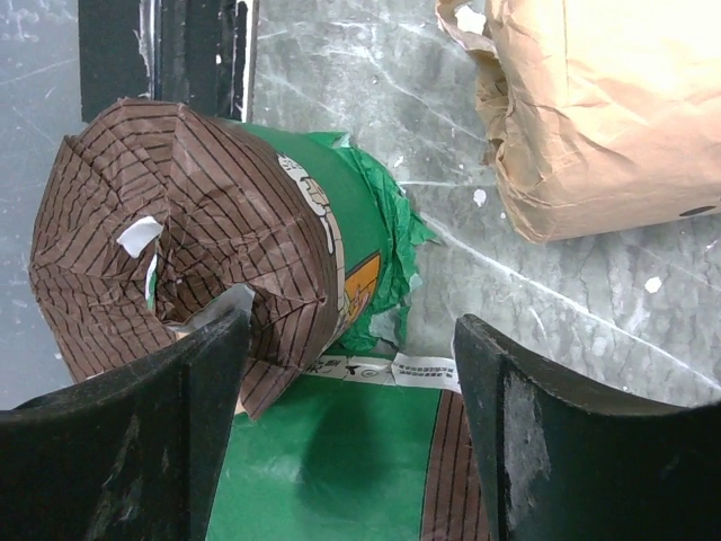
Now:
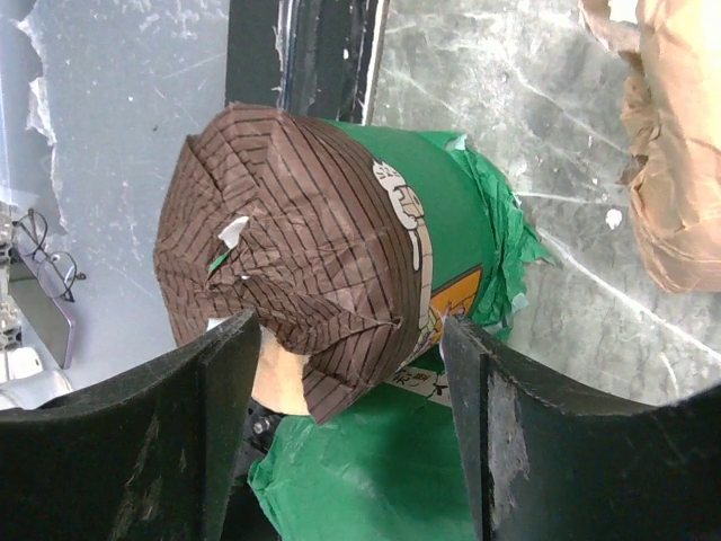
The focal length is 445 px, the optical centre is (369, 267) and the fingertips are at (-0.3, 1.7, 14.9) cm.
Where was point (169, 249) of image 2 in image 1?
[52, 262]
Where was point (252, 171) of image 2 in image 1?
[154, 170]
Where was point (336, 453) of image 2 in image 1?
[261, 449]
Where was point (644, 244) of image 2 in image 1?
[511, 204]
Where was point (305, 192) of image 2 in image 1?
[220, 184]
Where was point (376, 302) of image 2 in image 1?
[302, 283]
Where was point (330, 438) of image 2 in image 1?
[252, 437]
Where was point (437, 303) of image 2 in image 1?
[350, 286]
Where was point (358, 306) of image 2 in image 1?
[284, 288]
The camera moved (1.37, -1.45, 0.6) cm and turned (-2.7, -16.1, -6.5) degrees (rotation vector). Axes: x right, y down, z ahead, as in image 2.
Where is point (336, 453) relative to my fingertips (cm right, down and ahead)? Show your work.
Match in image 1: (261, 449)
Lens distortion: small
With the camera's turn undone = (261, 449) rotated by (2.7, 16.1, 6.5) degrees = (371, 414)
Parallax in y = 414 - 453 = -39 px
Pixels from centre = 414 - 267 = 147 px
Depth = (focal length * move down - pixels from centre * move ahead) / parallax = (445 * (-1.45) - 147 * 0.6) / (-39) = (-645.25 - 88.2) / (-39) = -733.45 / (-39) = 18.8 cm
Right of the camera = (x - centre x) * depth / focal length = (336 - 369) * 18.8 / 445 = -1.4 cm
Down from the camera = (y - centre y) * depth / focal length = (453 - 267) * 18.8 / 445 = 7.9 cm
From the fingertips = (right, down, depth) - fingertips = (-1.4, 7.9, 18.8) - (-0.3, 1.7, 14.9) = (-1.1, 6.2, 3.9) cm
Between the fingers? no
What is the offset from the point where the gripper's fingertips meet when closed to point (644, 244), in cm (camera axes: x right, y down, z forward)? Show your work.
Match in image 1: (511, 204)
Lens distortion: small
With the camera's turn undone = (511, 204) rotated by (2.7, 16.1, 6.5) degrees = (678, 198)
Parallax in y = 198 - 244 = -46 px
Pixels from centre = 198 - 267 = -69 px
Depth = (focal length * move down - pixels from centre * move ahead) / parallax = (445 * (-1.45) - (-69) * 0.6) / (-46) = (-645.25 - (-41.4)) / (-46) = -603.85 / (-46) = 13.1 cm
Right of the camera = (x - centre x) * depth / focal length = (644 - 369) * 13.1 / 445 = 8.1 cm
Down from the camera = (y - centre y) * depth / focal length = (244 - 267) * 13.1 / 445 = -0.7 cm
From the fingertips = (right, down, depth) - fingertips = (8.1, -0.7, 13.1) - (-0.3, 1.7, 14.9) = (8.4, -2.4, -1.8) cm
Between the fingers? no
